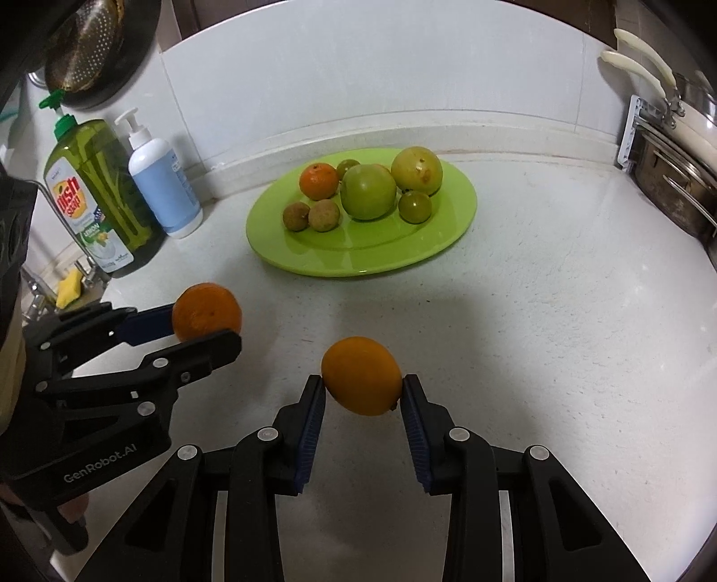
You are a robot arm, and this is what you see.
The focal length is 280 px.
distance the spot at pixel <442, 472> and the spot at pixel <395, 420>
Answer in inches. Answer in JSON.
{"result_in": 3.1}
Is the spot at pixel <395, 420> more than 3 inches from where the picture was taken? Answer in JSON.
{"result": true}
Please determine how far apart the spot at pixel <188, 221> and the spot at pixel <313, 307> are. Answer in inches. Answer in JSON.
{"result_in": 9.0}
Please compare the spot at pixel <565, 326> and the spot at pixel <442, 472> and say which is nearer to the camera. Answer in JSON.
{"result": "spot at pixel <442, 472>"}
